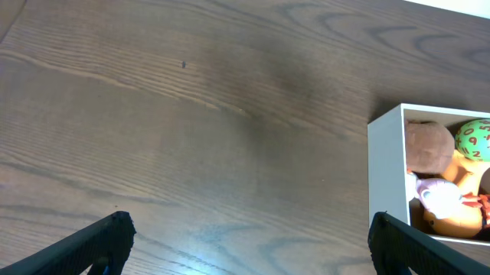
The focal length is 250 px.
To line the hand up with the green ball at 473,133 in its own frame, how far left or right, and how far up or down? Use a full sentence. The in-plane displacement from the gripper axis to the green ball at 473,133 amounts to 33.7 cm right and 8.3 cm down.
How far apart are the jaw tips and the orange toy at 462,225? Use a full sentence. Measured from the fingertips, the orange toy at 462,225 is 42.8 cm away.
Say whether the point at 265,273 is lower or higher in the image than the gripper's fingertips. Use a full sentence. The point at 265,273 is lower in the image.
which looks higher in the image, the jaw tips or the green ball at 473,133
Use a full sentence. In the image, the green ball at 473,133 appears higher than the jaw tips.
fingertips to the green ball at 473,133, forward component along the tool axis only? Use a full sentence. The axial distance from the jaws to the green ball at 473,133 is 26.2 cm.
